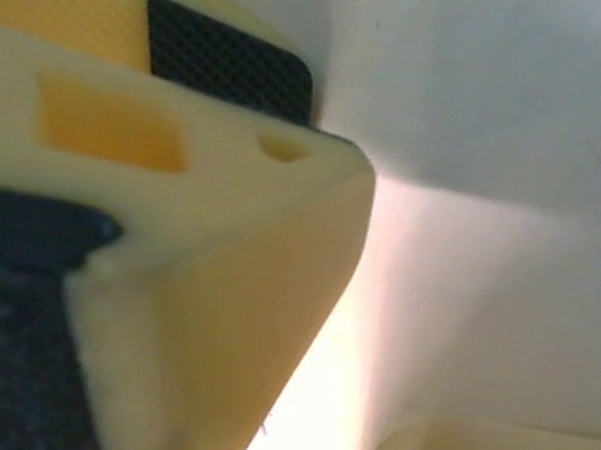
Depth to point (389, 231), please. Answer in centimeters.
8.0 cm

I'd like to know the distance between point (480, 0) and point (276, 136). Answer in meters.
0.029 m

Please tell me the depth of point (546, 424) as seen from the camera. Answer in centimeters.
7.0 cm

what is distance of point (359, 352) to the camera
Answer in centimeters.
8.8 cm

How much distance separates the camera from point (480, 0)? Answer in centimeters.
6.6 cm

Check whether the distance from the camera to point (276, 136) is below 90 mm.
Yes

